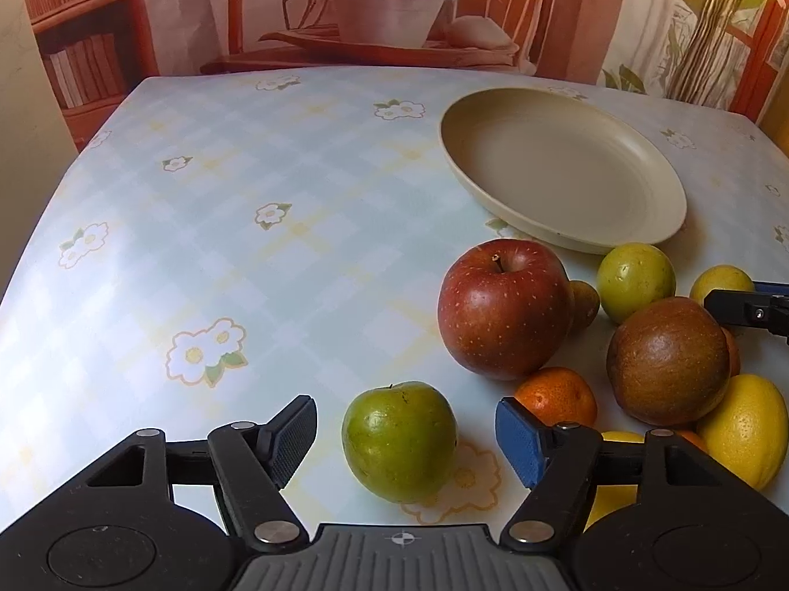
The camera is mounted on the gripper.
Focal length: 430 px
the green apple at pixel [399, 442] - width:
1.5 inches
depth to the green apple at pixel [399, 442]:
4.9 inches
